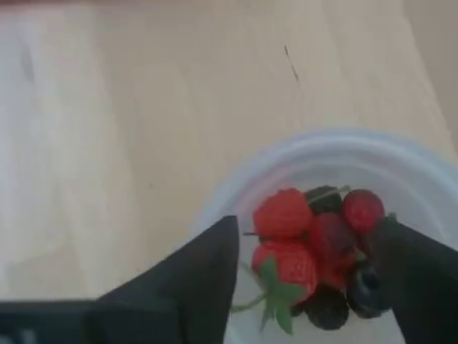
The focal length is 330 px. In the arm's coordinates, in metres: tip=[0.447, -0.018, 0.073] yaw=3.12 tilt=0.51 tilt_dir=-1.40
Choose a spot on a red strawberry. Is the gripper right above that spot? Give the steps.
Red strawberry: pixel (282, 217)
Going straight down, the gripper lands at: (308, 239)
Gap right in the image ≈ -0.008 m
Gap up in the image ≈ 0.008 m
Image right, in the arm's axes = (cos(yaw), sin(yaw)) = (cos(3.12), sin(3.12)) = (-1.000, 0.022)
Image up, in the arm's axes = (-sin(yaw), cos(yaw)) = (-0.022, -1.000)
Move = gap right × image right + gap up × image up = -0.008 × (-1.000, 0.022) + 0.008 × (-0.022, -1.000) = (0.008, -0.008) m
Goal = tip + move = (0.447, -0.018) + (0.008, -0.008) = (0.455, -0.026) m
Distance to move = √(0.008² + (-0.008)²) = 0.011 m
Lined up (within 0.02 m)? 0.011 < 0.02, so yes
